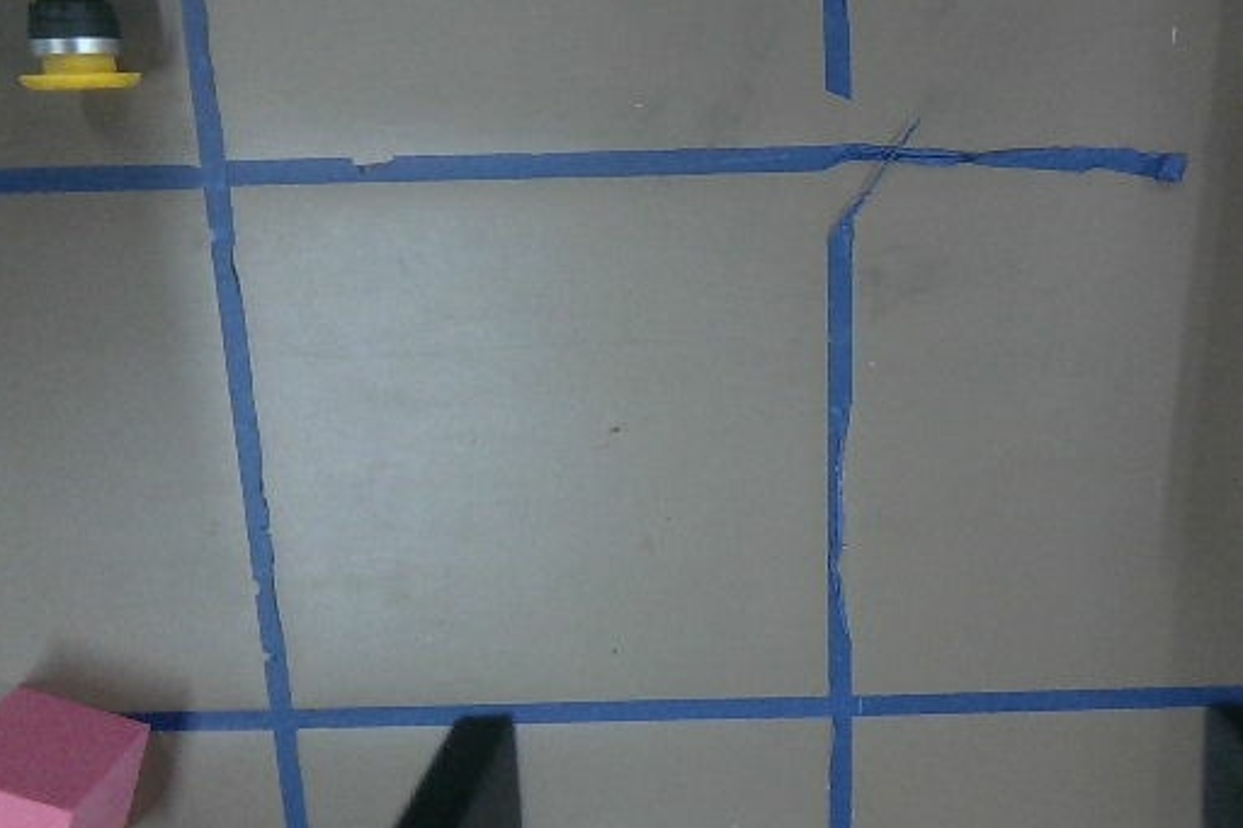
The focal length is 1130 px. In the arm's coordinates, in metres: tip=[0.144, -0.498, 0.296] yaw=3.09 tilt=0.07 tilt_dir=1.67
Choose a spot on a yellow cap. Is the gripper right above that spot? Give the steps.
Yellow cap: pixel (93, 69)
Spot straight below the gripper: (797, 342)
Gap right in the picture ≈ -0.253 m
Gap up in the picture ≈ 0.112 m
Picture right, in the arm's axes = (cos(yaw), sin(yaw)) = (cos(3.09), sin(3.09)) = (-0.999, 0.052)
Picture up, in the arm's axes = (-sin(yaw), cos(yaw)) = (-0.052, -0.999)
Move = gap right * picture right + gap up * picture up = -0.253 * (-0.999, 0.052) + 0.112 * (-0.052, -0.999) = (0.247, -0.125) m
New position = tip + move = (0.144, -0.498) + (0.247, -0.125) = (0.391, -0.623) m
Length of the move = sqrt(0.247^2 + (-0.125)^2) = 0.277 m
Lined up (within 0.02 m)? 0.277 >= 0.02, so no
